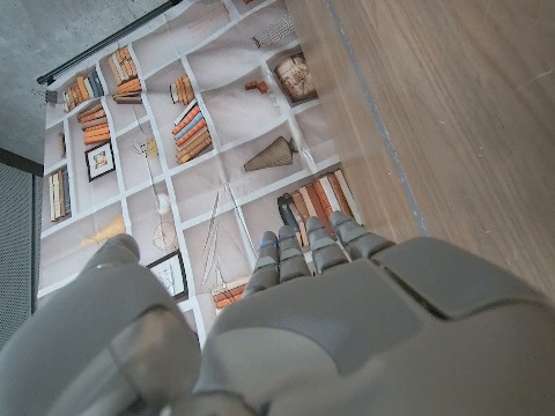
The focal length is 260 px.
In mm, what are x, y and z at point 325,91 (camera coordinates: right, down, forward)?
(99, -226, 562)

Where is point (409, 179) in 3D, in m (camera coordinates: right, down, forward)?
(0.144, -0.028, 0.297)

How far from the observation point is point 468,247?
0.744 feet

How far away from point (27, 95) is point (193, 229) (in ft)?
3.623

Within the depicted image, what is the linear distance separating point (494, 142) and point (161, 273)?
621 mm

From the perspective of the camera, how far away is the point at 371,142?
38.1cm

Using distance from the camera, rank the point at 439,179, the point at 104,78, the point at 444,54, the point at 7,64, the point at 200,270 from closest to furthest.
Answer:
the point at 444,54 < the point at 439,179 < the point at 200,270 < the point at 104,78 < the point at 7,64

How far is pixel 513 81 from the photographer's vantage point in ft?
0.483

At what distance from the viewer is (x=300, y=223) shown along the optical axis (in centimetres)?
57.7

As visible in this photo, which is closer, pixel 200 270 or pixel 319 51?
pixel 319 51

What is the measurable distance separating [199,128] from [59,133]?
523 millimetres

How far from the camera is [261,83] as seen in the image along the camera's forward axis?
0.696 metres

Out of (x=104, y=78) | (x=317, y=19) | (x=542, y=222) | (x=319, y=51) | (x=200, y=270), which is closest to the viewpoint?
(x=542, y=222)

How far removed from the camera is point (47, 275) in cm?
65.2

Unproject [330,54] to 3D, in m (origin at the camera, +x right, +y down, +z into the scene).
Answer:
(0.088, -0.242, 0.459)

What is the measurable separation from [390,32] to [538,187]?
0.177 metres

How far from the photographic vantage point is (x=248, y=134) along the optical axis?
67.0 cm

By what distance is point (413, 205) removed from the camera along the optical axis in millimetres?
306

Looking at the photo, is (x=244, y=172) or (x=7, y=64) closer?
(x=244, y=172)

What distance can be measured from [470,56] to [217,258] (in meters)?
0.523

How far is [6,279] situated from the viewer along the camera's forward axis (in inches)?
43.70

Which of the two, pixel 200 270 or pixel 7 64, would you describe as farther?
pixel 7 64

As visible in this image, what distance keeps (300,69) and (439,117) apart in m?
0.540
